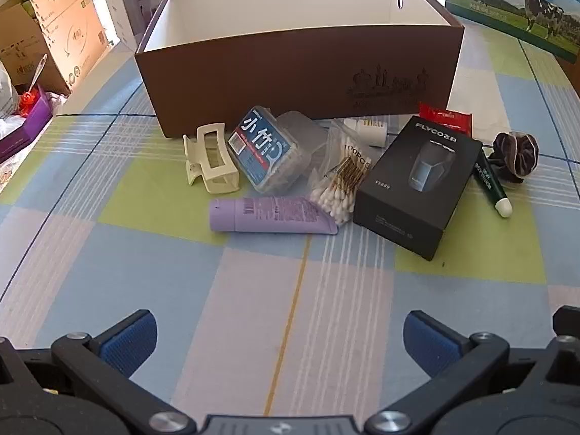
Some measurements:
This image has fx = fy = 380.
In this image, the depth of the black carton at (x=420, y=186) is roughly 29.9 centimetres.
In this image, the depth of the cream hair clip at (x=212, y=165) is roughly 36.5 centimetres.
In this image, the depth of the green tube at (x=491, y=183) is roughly 33.5 centimetres.
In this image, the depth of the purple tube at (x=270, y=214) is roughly 32.4 centimetres.
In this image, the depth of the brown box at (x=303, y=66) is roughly 36.1 centimetres.
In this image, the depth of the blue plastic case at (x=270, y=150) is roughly 34.1 centimetres.
